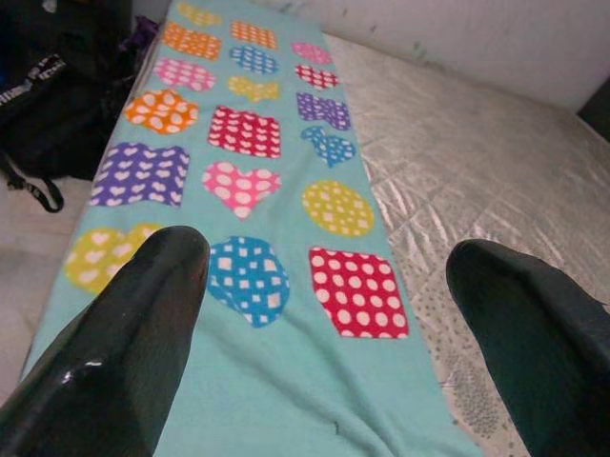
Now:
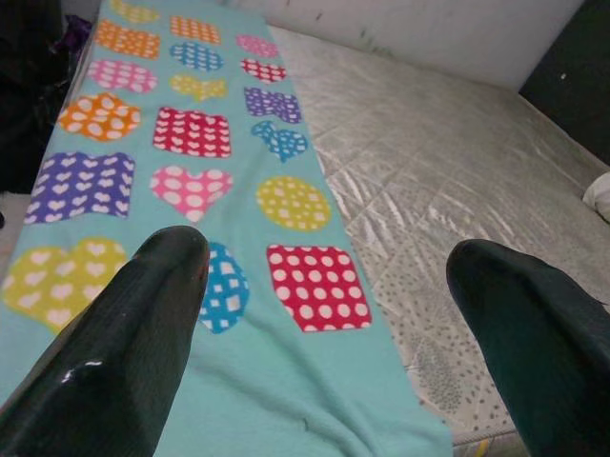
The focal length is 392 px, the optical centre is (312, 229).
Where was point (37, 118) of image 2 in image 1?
[102, 110]
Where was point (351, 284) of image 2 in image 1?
[390, 293]
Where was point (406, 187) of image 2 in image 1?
[452, 202]
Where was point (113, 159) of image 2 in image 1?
[171, 152]
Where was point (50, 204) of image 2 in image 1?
[112, 189]
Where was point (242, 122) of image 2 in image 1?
[293, 125]
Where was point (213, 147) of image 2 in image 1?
[264, 147]
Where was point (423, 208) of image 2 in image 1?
[468, 224]
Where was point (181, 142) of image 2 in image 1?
[234, 140]
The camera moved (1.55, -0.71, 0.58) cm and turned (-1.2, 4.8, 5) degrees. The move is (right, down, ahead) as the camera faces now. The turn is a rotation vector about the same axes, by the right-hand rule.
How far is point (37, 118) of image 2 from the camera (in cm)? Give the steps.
Same point in image 1: (102, 110)
Lens distortion: small
Corrected for the turn = (102, 110) rotated by (1.2, -4.8, -5) degrees = (45, 116)
Shift in x = 45 − 37 = 8 px, too small to triangulate
Estimated depth ≈ 92.9 cm
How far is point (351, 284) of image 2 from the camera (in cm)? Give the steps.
Same point in image 1: (390, 293)
Lens distortion: small
Corrected for the turn = (390, 293) rotated by (1.2, -4.8, -5) degrees = (361, 278)
Shift in x = 361 − 351 = 10 px
Pixels from centre = 361 − 312 = 49 px
Depth = (focal length × move right − pixels from centre × move ahead) / shift = (392 × 1.55 − 49 × 0.58) / 10 = (607.6 − 28.42) / 10 = 579.18 / 10 = 57.9 cm
